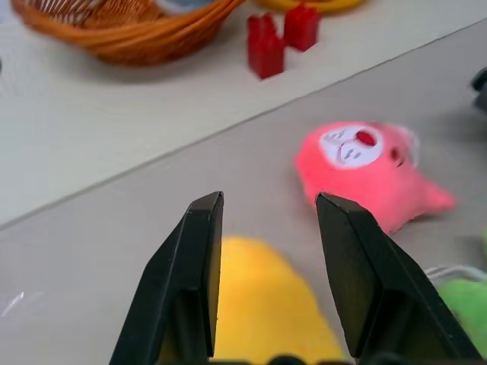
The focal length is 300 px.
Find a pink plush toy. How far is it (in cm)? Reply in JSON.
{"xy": [362, 163], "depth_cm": 18.3}
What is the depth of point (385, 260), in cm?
6.6
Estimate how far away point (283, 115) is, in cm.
29.5
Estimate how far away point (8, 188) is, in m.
0.267
